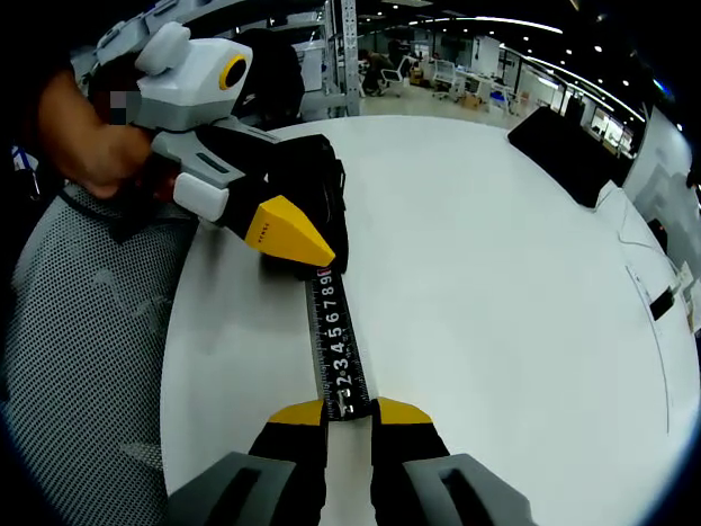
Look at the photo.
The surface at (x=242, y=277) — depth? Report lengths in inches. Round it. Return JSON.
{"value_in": 7}
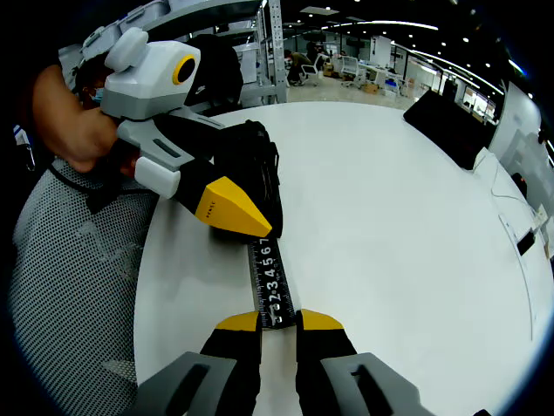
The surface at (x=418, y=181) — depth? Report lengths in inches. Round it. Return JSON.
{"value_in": 8}
